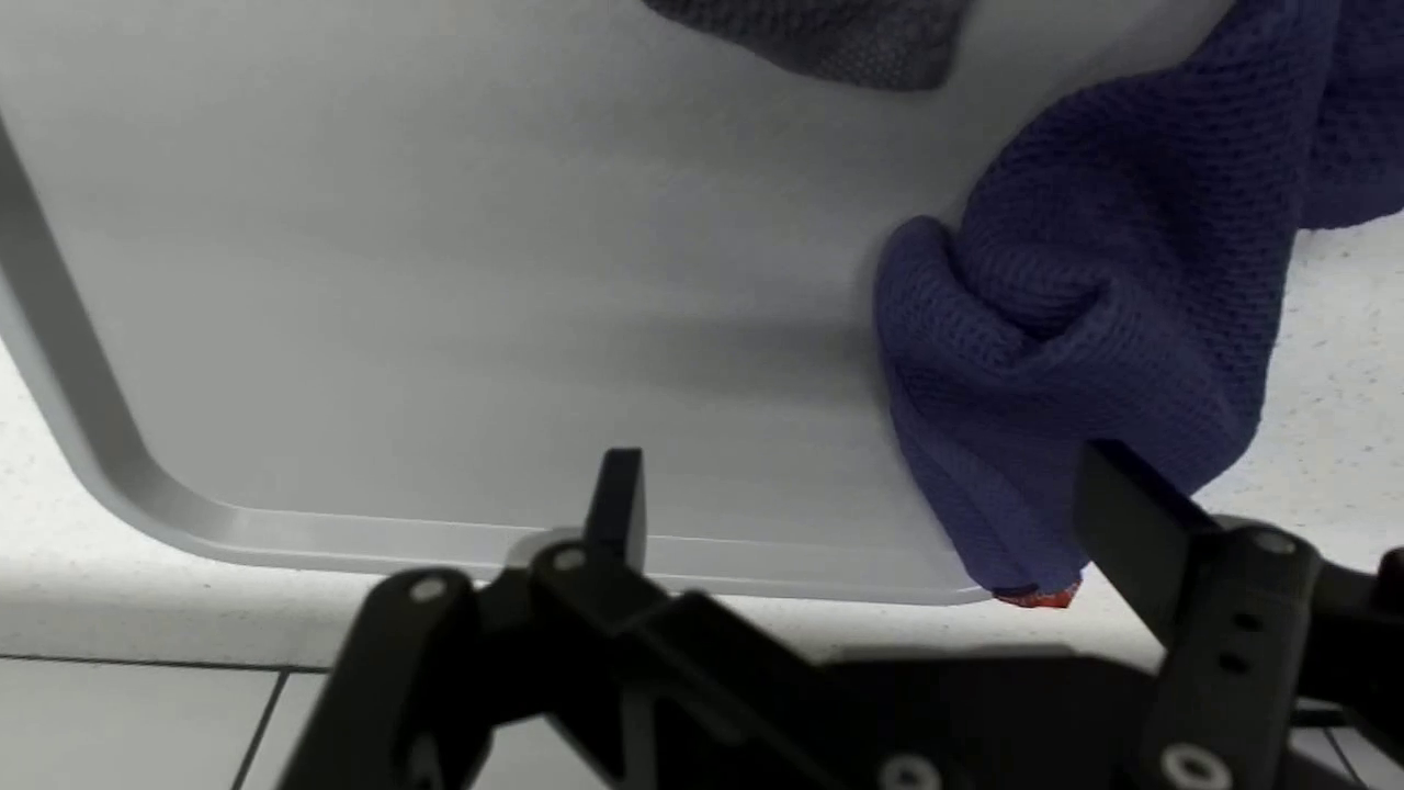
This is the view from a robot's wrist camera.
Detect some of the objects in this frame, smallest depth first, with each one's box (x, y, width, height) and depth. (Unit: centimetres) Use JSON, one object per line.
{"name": "purple knit cloth", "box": [875, 0, 529, 597], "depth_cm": 21.1}
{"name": "gray plastic tray", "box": [0, 0, 1226, 603], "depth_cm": 27.5}

